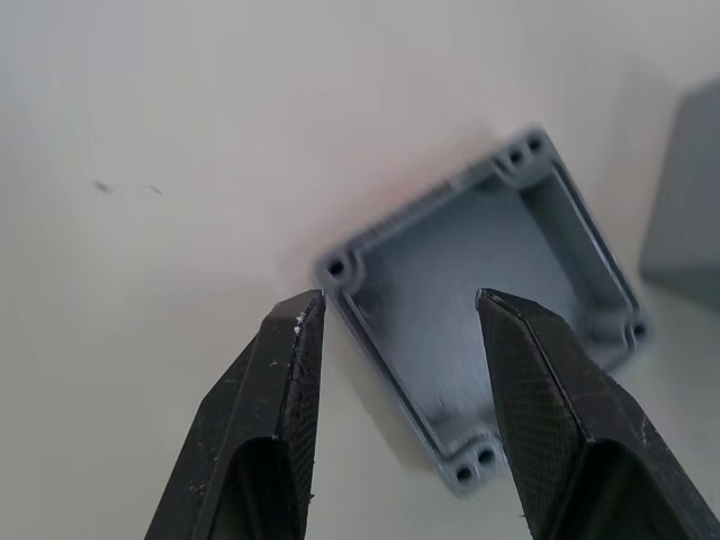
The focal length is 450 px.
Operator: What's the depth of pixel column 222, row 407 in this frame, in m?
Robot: 0.062m
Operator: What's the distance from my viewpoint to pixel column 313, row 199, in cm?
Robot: 11.9cm
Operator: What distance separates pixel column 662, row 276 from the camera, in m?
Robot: 0.137m
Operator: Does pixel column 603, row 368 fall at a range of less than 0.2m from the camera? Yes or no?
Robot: yes
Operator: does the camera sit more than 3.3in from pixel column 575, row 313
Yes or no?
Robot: yes
